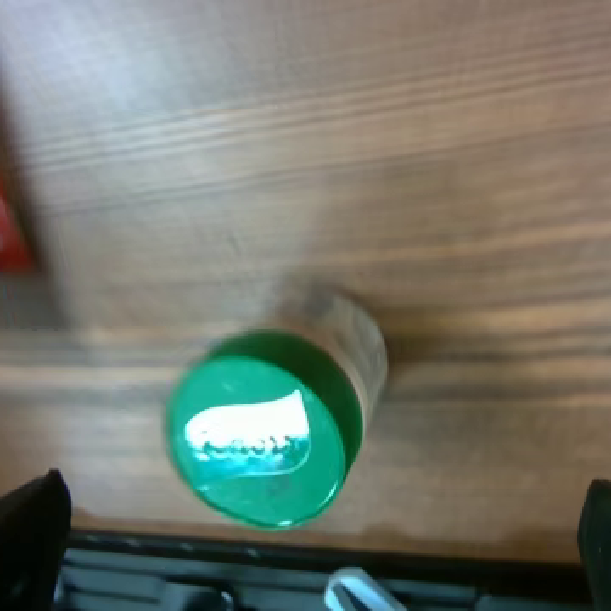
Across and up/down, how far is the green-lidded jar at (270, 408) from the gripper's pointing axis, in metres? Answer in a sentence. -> It's 0.017 m to the left and 0.030 m down in the gripper's frame.
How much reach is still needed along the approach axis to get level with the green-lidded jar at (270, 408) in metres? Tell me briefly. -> Looks like 0.070 m.
